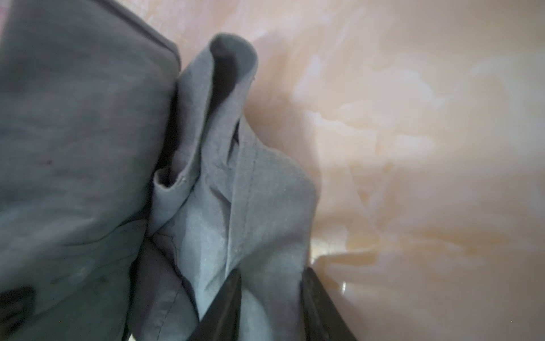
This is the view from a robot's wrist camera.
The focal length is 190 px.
Along its own axes, the gripper should go toward the grey cloth @ 91,91 by 7.6 centimeters to the left and 7.9 centimeters up.
The along-axis distance from the fingertips to the grey cloth @ 91,91 works out to 2.7 centimeters.
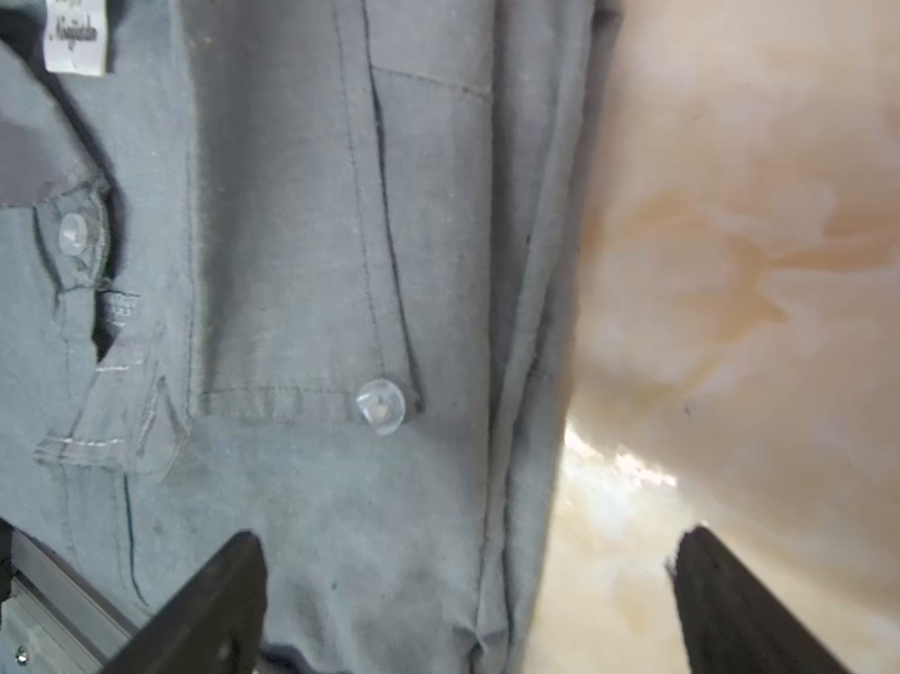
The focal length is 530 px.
Along its own axes, the gripper should go toward the small white label @ 75,40 by 10.9 centimeters to the left and 7.3 centimeters up.
The along-axis distance from the fingertips to the small white label @ 75,40 works out to 10.0 centimeters.
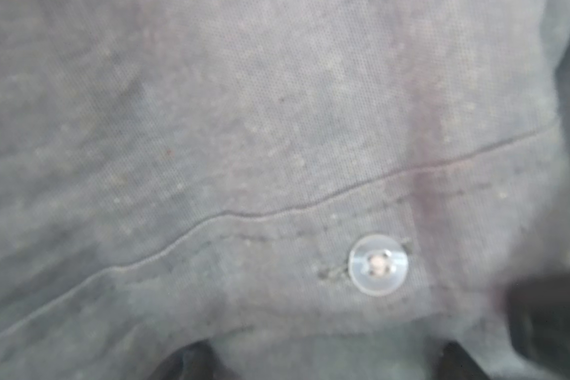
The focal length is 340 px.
Along its own axes, the gripper should go toward the grey shirt @ 187,79 by 2.8 centimeters to the left and 7.2 centimeters up.
The along-axis distance from the fingertips to the grey shirt @ 187,79 works out to 1.1 centimeters.
